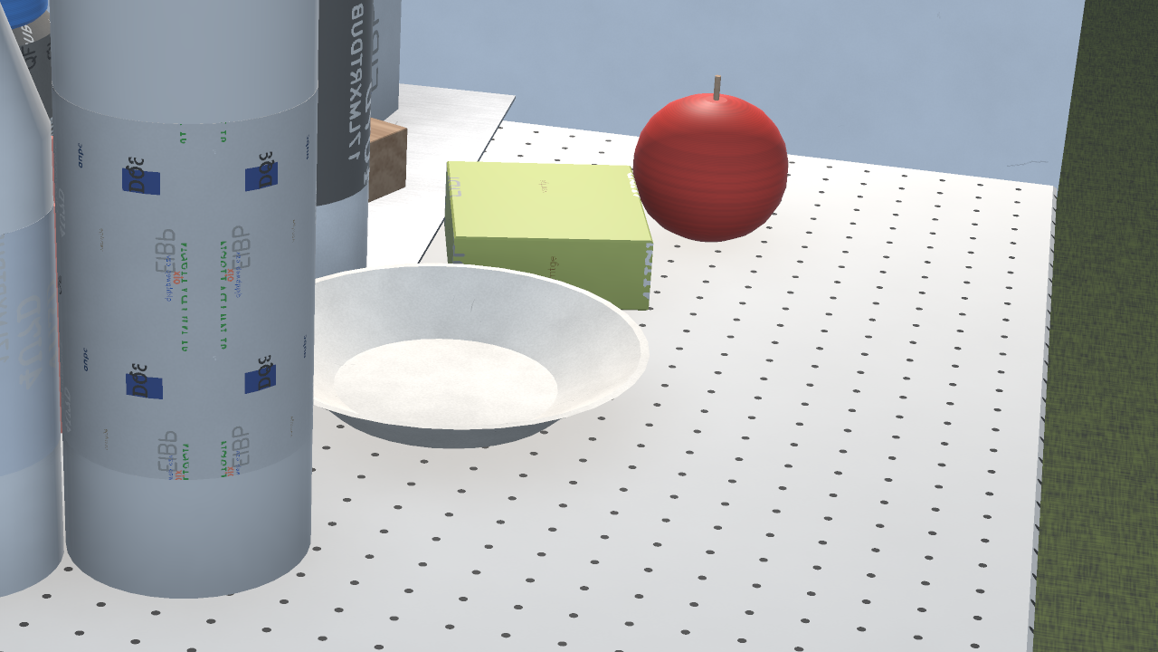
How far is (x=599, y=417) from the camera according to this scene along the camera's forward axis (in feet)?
2.856

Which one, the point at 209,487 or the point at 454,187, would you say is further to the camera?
the point at 454,187

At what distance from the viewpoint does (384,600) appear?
2.447ft

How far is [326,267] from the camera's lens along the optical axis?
0.941 metres

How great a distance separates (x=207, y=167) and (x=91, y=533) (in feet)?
0.417

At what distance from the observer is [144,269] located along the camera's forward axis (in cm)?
69.8

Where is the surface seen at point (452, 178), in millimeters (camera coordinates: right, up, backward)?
(-51, 59, -999)

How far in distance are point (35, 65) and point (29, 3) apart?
0.076 feet

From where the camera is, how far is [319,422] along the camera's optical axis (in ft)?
2.804

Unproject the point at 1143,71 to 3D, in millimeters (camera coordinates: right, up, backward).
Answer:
(922, 415, -4031)

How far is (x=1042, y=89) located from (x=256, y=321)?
0.818 m

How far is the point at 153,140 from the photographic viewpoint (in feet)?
2.237

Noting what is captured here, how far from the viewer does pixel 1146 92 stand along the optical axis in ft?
12.874

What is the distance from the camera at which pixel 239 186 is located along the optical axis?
27.27 inches

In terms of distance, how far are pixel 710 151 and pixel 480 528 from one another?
259 millimetres

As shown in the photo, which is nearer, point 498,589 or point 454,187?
point 498,589

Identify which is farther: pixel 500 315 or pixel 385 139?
pixel 385 139
